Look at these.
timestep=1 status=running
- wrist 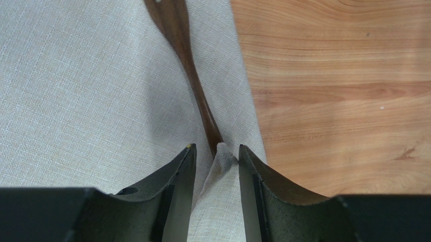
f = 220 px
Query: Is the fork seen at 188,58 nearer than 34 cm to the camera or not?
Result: Yes
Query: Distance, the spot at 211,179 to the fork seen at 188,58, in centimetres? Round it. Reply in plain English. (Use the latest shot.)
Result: Somewhere around 9 cm.
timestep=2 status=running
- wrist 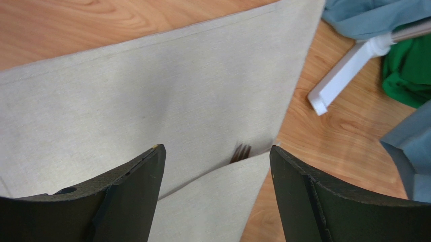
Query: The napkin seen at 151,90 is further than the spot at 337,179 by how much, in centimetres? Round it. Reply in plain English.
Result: Depth difference is 16 cm.
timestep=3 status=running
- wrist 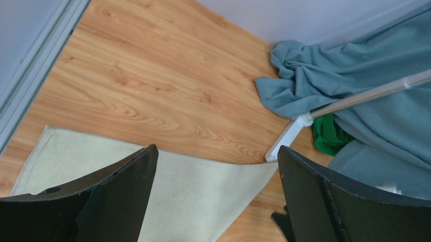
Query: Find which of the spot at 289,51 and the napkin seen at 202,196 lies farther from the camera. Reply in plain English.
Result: Farther: the spot at 289,51
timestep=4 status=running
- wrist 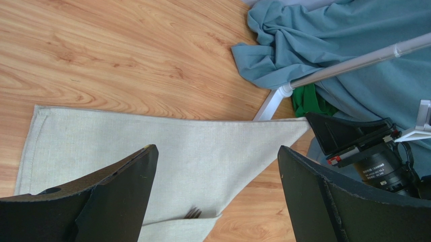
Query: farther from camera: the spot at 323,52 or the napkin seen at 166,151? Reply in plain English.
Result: It would be the spot at 323,52.
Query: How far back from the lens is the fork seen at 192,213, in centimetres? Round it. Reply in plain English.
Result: Roughly 40 cm.
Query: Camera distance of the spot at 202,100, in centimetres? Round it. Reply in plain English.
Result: The camera is 44 cm from the spot at 202,100.
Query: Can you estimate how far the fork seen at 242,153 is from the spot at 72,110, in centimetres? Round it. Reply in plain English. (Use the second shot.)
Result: About 21 cm apart.
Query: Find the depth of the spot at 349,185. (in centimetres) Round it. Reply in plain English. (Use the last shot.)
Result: 8 cm, roughly.
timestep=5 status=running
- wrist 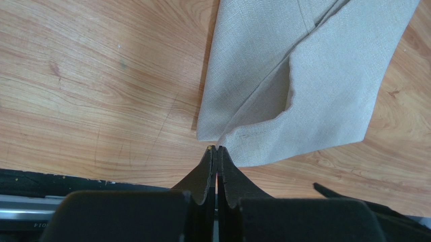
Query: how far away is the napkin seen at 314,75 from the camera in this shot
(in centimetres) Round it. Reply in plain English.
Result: That's 23 cm.
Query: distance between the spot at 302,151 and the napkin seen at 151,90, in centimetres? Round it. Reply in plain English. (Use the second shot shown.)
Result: 25 cm or so.
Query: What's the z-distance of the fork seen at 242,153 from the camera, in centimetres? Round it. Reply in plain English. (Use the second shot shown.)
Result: It's about 30 cm away.
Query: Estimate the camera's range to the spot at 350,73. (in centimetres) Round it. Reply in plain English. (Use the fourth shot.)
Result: 44 cm or so.
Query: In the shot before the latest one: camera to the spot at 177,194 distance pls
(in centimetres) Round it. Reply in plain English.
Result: 39 cm from the camera.
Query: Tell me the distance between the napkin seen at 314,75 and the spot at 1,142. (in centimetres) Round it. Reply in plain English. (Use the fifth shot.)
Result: Approximately 28 cm.
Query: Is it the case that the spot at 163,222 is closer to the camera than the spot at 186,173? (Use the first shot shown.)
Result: Yes
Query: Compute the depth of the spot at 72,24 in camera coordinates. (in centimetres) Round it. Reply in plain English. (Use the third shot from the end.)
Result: I'd estimate 41 cm.
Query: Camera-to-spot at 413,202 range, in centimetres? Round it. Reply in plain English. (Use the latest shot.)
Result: About 51 cm.
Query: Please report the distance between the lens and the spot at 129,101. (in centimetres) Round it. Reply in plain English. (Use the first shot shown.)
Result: Looks like 14 cm.
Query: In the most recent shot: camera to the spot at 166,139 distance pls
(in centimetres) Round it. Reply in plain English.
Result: 21 cm, roughly.
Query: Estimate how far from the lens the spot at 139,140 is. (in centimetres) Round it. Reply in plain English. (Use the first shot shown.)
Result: The camera is 15 cm from the spot at 139,140.
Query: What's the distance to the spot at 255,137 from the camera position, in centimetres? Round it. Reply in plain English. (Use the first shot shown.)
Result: It's roughly 17 cm from the lens.
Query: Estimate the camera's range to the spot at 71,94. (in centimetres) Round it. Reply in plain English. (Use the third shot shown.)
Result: Approximately 38 cm.
